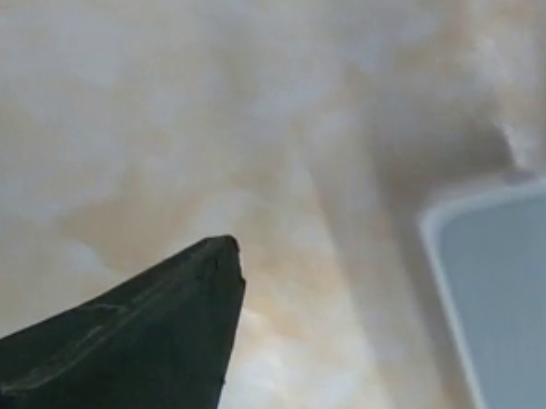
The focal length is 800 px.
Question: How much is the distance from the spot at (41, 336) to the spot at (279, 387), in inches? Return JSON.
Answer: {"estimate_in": 6.5}

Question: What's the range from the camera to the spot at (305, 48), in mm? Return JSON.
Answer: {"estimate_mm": 250}

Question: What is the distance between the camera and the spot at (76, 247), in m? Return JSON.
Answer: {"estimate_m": 0.251}

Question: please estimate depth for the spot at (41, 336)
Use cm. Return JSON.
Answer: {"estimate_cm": 10.7}

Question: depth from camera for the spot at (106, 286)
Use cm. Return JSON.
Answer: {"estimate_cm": 25.3}

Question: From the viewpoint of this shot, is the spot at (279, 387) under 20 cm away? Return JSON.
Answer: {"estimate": false}

